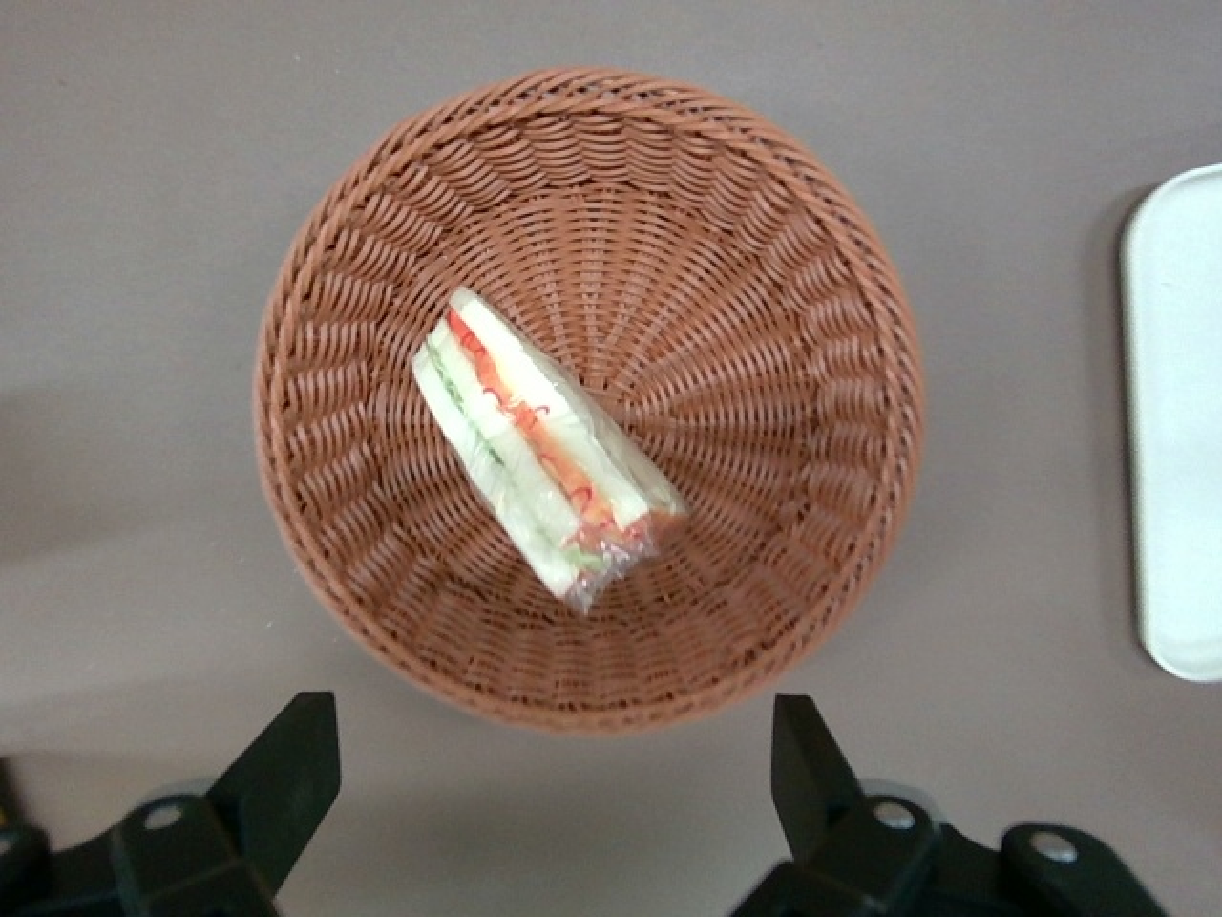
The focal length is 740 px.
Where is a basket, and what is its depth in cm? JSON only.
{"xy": [802, 383], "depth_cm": 36.2}
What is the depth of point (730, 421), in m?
0.364
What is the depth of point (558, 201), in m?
0.344
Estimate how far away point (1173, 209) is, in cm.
35.5
